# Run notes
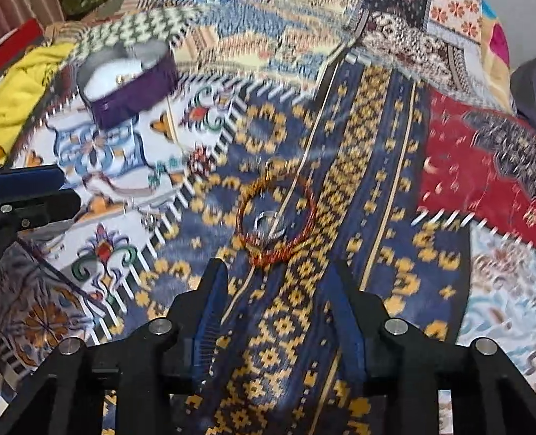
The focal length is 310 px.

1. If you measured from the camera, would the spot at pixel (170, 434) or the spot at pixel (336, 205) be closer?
spot at pixel (170, 434)
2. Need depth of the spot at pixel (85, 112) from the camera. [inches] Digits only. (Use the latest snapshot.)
10.0
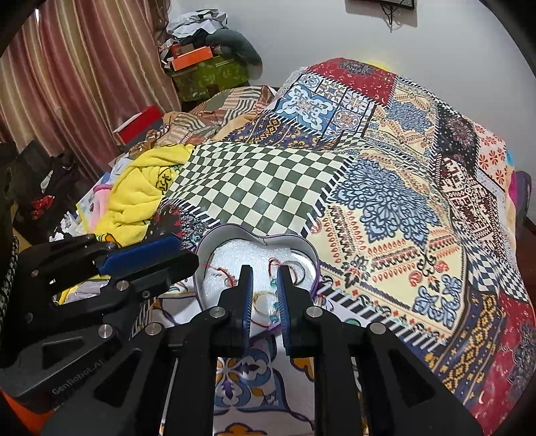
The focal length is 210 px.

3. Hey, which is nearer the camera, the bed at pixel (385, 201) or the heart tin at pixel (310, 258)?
heart tin
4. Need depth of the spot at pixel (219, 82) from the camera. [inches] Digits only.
48.2
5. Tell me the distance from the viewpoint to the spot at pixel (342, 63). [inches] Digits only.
17.8
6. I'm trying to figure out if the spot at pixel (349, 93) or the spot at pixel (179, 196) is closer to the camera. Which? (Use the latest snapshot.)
spot at pixel (179, 196)
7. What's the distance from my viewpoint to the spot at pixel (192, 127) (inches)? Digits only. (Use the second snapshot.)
29.2
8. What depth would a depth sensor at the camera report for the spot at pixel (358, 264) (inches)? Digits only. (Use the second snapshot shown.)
6.1
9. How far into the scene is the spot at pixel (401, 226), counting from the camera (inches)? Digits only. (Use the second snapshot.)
6.3
